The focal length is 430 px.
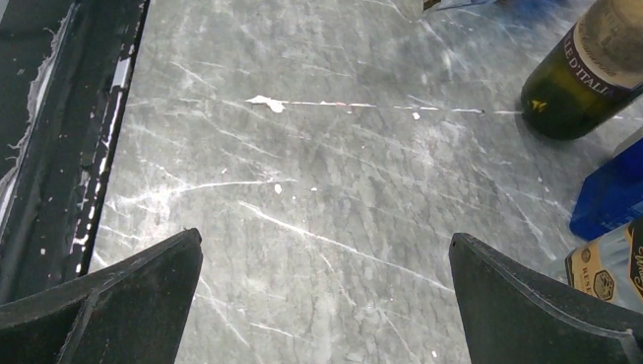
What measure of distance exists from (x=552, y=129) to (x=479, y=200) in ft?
0.302

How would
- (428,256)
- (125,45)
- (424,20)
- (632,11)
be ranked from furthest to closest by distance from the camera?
(424,20)
(125,45)
(428,256)
(632,11)

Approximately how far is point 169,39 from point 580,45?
0.347m

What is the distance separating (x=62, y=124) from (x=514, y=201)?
383 mm

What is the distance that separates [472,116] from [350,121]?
114mm

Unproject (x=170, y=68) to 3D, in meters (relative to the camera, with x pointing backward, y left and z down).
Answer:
(-0.392, 0.136, -0.102)

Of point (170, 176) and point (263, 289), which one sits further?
point (170, 176)

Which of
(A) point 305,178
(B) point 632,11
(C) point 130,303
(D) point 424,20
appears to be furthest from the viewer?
(D) point 424,20

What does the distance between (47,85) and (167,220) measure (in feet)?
0.544

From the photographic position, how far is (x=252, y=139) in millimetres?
366

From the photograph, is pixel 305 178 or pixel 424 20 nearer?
pixel 305 178

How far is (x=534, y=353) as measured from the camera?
82mm

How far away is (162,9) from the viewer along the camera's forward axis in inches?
16.59

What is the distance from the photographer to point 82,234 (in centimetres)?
32.3

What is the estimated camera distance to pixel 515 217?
13.75 inches

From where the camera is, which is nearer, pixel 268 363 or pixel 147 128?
pixel 268 363

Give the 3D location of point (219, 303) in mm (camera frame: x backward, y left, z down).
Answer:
(-308, 73, 87)

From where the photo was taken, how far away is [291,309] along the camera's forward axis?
30.8 cm

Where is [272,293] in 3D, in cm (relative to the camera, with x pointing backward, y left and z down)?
(-31.2, 3.6, 8.1)

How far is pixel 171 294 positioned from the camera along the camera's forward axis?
0.418ft

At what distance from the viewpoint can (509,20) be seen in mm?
445

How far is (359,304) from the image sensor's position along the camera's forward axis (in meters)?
0.312

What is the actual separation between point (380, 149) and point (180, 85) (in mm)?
186
